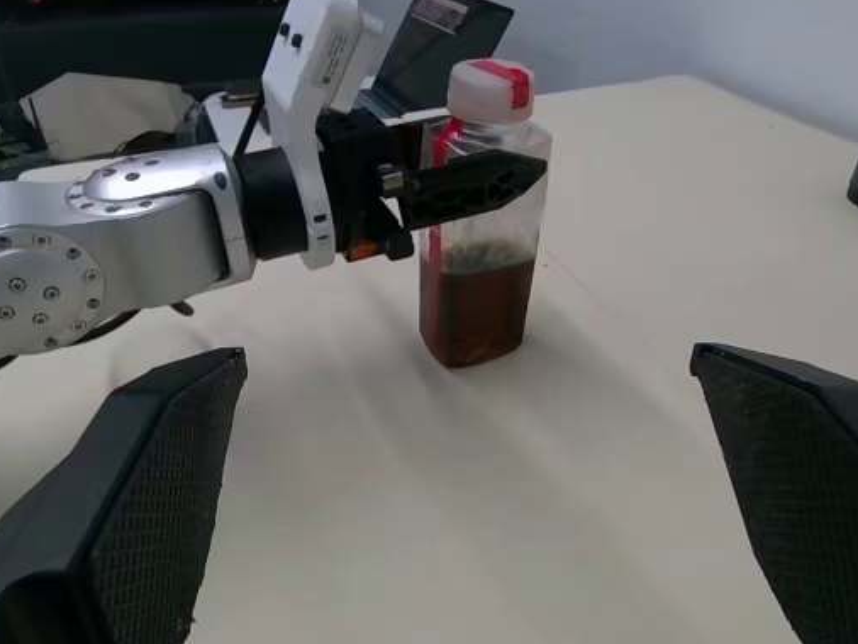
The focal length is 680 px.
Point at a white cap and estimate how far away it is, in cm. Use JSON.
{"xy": [489, 88], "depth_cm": 29.0}
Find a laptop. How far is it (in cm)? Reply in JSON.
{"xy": [451, 26], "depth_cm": 102.1}
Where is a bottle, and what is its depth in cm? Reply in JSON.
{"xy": [477, 261], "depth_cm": 34.0}
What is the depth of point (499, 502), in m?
0.294
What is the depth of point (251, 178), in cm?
28.2
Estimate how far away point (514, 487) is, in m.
0.301
